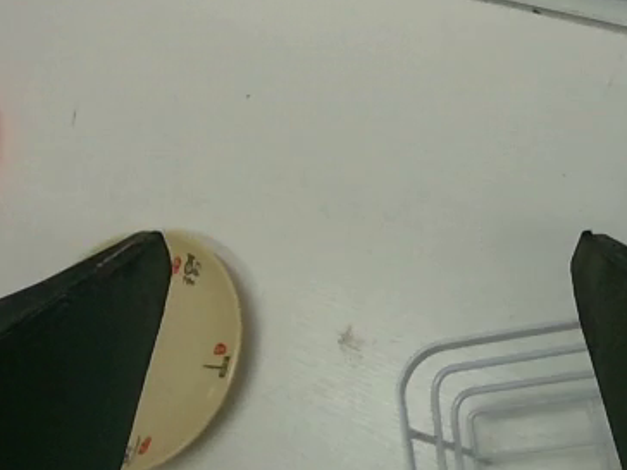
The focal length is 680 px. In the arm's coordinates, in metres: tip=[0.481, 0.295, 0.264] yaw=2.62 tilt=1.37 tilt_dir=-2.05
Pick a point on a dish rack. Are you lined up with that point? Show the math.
Dish rack: pixel (507, 441)
Going straight down, the gripper lands at: (474, 417)
Error right in the picture ≈ 0.016 m
Error up in the picture ≈ -0.012 m
Picture right, in the arm's axes = (cos(yaw), sin(yaw)) = (cos(2.62), sin(2.62)) = (-0.867, 0.498)
Picture up, in the arm's axes = (-sin(yaw), cos(yaw)) = (-0.498, -0.867)
Move = error right × picture right + error up × picture up = 0.016 × (-0.867, 0.498) + (-0.012) × (-0.498, -0.867) = (-0.008, 0.018) m
Target = tip + move = (0.481, 0.295) + (-0.008, 0.018) = (0.473, 0.313) m
Length of the move = √((-0.008)² + 0.018²) = 0.01970 m
Lined up (within 0.02 m)? 0.01970 < 0.02, so yes
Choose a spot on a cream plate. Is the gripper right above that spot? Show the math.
Cream plate: pixel (197, 346)
Going straight down, the gripper lands at: (474, 417)
Error right in the picture ≈ -0.167 m
Error up in the picture ≈ 0.046 m
Picture right, in the arm's axes = (cos(yaw), sin(yaw)) = (cos(2.62), sin(2.62)) = (-0.867, 0.498)
Picture up, in the arm's axes = (-sin(yaw), cos(yaw)) = (-0.498, -0.867)
Move = error right × picture right + error up × picture up = -0.167 × (-0.867, 0.498) + 0.046 × (-0.498, -0.867) = (0.122, -0.123) m
Target = tip + move = (0.481, 0.295) + (0.122, -0.123) = (0.603, 0.172) m
Length of the move = √(0.122² + (-0.123)²) = 0.173 m
Lined up (within 0.02 m)? 0.173 ≥ 0.02, so no
